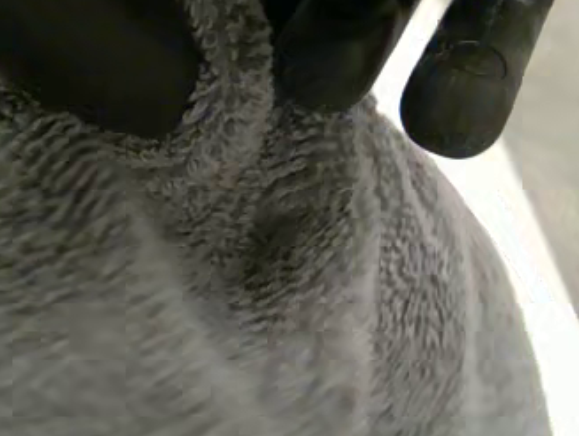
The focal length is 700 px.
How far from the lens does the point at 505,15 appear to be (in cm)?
11.6

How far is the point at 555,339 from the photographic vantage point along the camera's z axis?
0.558 metres

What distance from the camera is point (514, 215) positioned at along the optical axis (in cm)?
61.9

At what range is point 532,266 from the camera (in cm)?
59.2

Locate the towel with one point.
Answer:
(151, 410)

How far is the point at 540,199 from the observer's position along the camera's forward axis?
26.17 inches
